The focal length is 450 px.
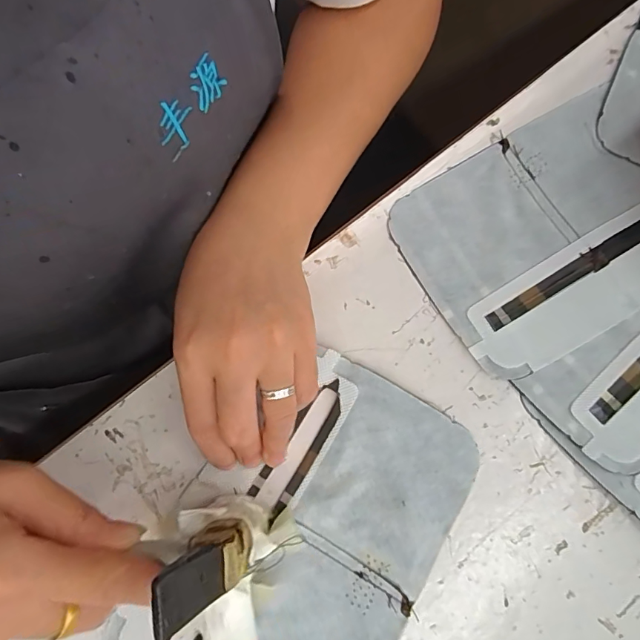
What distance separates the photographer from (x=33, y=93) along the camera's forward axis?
0.151 metres

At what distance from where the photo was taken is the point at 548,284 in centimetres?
26.3

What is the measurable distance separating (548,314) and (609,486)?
0.099 meters

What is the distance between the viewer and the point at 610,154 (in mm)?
276

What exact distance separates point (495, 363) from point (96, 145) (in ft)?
0.713

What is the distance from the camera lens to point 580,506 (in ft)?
0.767

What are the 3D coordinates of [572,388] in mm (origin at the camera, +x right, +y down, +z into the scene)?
(144, 40, 245)

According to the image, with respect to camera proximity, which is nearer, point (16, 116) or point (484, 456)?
point (16, 116)

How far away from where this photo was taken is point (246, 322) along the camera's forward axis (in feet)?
0.680

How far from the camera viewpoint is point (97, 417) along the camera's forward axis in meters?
0.256

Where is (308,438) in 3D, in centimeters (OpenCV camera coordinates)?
(-0.5, 6.8, 25.0)

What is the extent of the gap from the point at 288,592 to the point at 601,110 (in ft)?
1.125

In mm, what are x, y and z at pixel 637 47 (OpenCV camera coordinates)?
(207, -175, 285)

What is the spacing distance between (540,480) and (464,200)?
17.0 cm

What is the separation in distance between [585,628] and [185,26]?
0.329 metres

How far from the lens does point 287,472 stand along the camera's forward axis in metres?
0.246

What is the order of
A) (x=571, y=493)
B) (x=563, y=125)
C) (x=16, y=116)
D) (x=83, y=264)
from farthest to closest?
1. (x=563, y=125)
2. (x=571, y=493)
3. (x=83, y=264)
4. (x=16, y=116)

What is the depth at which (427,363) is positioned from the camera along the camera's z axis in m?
0.257

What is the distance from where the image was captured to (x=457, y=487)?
239mm

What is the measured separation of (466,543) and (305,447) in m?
0.101

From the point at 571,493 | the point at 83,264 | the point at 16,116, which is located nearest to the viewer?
the point at 16,116

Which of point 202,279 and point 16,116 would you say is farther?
point 202,279

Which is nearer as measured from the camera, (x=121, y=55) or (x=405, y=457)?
(x=121, y=55)
